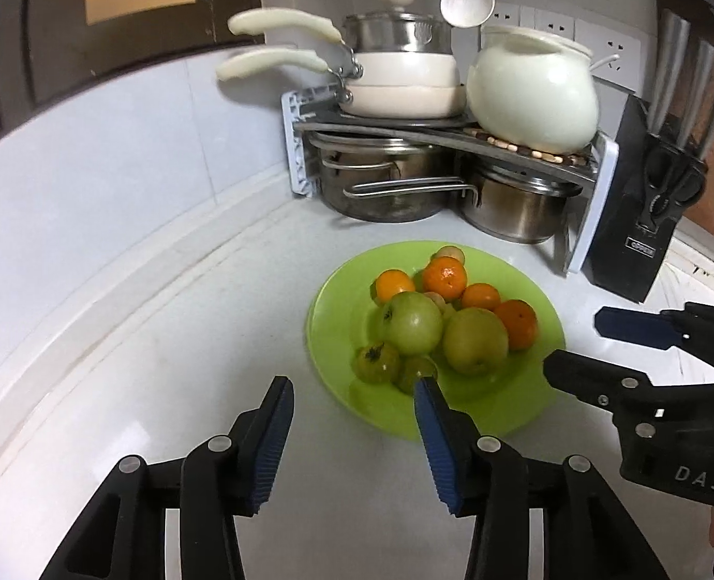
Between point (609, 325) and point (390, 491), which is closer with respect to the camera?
point (609, 325)

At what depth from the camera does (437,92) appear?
311 millimetres

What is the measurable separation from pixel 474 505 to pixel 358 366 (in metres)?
0.156

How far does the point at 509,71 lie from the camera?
0.730 feet

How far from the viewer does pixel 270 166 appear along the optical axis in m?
0.432

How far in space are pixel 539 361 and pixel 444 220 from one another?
0.249m

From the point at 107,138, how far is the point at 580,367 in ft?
1.332

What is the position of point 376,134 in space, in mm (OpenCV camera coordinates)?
(23, -180, 337)

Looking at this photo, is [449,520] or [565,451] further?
[565,451]

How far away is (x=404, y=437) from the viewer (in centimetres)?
18.1

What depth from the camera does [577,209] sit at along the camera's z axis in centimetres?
40.1

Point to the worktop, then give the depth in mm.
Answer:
[151,345], 263 mm

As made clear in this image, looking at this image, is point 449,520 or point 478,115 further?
point 478,115

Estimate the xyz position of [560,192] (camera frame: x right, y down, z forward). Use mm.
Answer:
(238, -117, 307)

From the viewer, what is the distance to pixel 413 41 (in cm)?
28.7

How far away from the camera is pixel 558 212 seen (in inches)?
13.46

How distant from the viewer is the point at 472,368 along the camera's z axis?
0.684 ft

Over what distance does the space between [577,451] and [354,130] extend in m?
0.389
